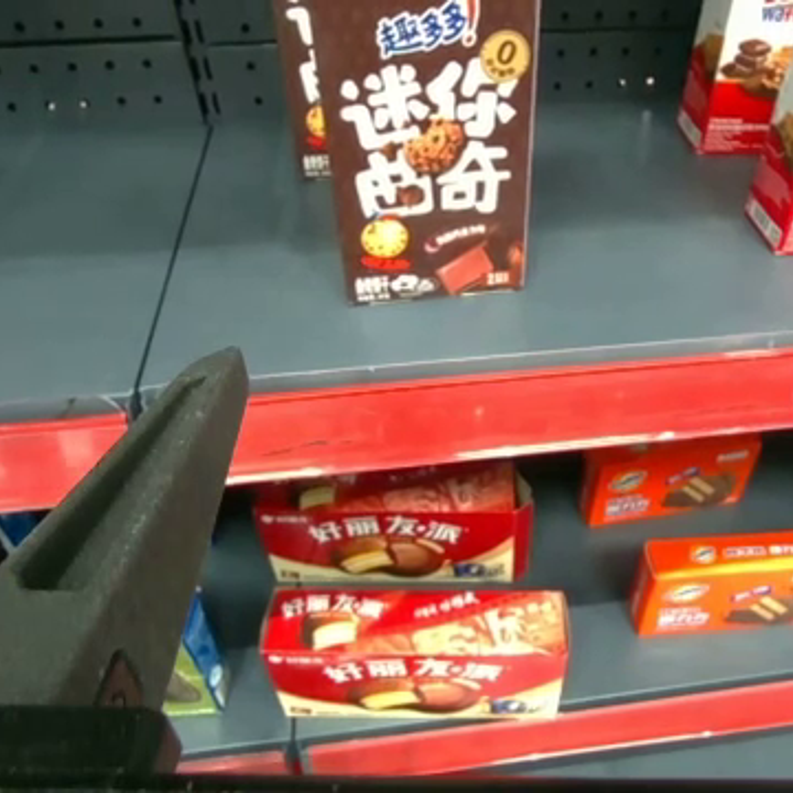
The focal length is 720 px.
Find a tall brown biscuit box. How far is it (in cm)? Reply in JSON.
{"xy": [428, 62], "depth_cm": 28.8}
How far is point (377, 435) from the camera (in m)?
0.333
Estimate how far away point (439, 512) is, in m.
0.635
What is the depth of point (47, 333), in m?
0.344
